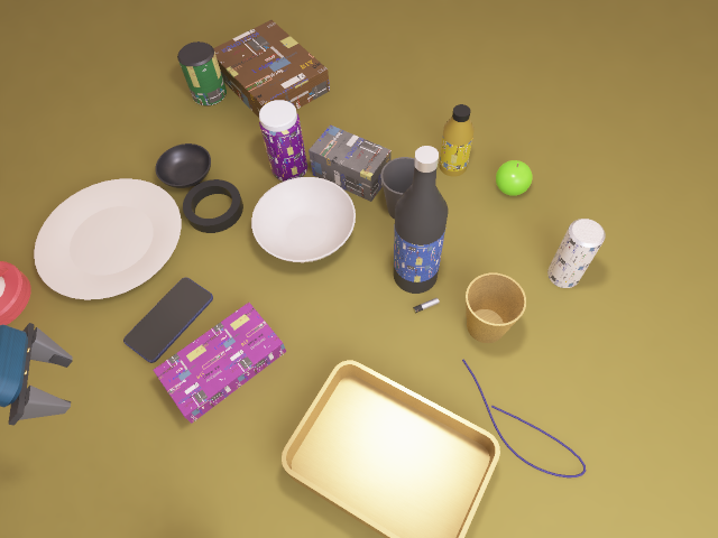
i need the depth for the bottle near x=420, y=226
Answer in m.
0.773m
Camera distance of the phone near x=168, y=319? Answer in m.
0.920m
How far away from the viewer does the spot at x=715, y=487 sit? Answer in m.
0.765m
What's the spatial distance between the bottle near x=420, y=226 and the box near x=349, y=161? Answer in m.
0.281m
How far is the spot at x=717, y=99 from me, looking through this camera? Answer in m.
1.139m
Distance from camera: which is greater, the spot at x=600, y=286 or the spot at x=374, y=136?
the spot at x=374, y=136
